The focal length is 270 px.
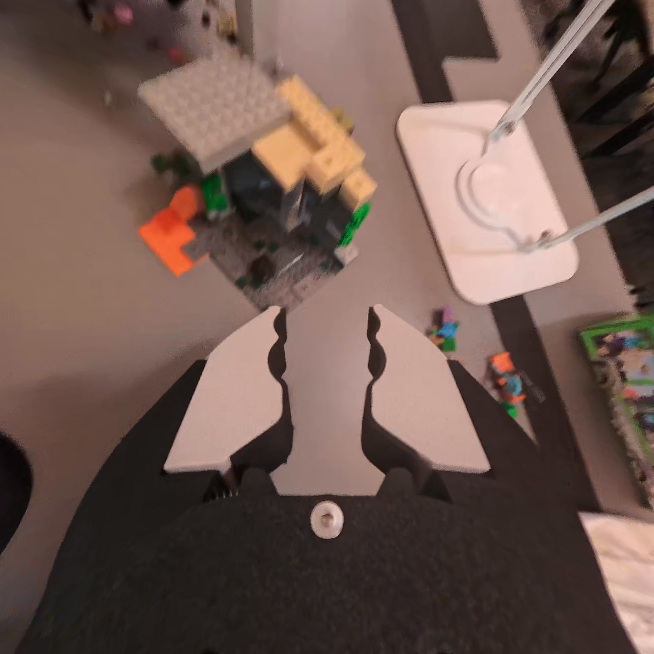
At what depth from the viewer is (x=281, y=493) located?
0.211 m

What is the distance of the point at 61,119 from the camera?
22.5 centimetres

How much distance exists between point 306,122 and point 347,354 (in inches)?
6.58

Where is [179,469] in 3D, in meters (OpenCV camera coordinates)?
(-0.033, 0.032, 0.061)

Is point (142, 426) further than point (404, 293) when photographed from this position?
No

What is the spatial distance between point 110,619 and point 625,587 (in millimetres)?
357

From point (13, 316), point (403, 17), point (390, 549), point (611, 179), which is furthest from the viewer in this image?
point (611, 179)

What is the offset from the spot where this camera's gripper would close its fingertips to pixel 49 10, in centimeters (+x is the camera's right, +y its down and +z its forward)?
(-24.1, -26.7, 9.5)

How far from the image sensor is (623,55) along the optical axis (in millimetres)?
1618

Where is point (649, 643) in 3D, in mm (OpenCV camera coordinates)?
(225, 221, 192)

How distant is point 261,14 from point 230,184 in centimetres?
10.0

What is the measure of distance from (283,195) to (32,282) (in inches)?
7.69

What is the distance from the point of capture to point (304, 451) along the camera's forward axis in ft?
0.721

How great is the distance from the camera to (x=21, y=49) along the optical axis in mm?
228

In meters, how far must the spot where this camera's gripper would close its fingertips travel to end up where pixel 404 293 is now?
0.142

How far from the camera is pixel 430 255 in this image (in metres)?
0.276

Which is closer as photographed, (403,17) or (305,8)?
(305,8)

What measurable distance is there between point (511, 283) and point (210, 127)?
29.6 cm

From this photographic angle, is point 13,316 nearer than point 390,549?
No

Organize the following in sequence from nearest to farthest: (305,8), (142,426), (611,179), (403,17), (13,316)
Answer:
(142,426) < (13,316) < (305,8) < (403,17) < (611,179)

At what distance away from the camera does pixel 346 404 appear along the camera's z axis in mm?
233

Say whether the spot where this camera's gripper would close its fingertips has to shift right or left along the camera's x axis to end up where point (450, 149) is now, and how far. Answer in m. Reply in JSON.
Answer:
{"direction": "right", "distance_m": 0.135}

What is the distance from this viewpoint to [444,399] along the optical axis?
0.257 feet

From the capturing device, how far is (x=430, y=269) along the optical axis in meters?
0.273

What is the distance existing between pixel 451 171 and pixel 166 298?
0.309 meters

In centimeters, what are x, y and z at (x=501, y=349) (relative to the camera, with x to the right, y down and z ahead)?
(17.4, 2.3, 27.4)

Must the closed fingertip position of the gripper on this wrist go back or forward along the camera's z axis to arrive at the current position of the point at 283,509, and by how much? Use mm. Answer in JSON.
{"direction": "back", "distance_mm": 93}
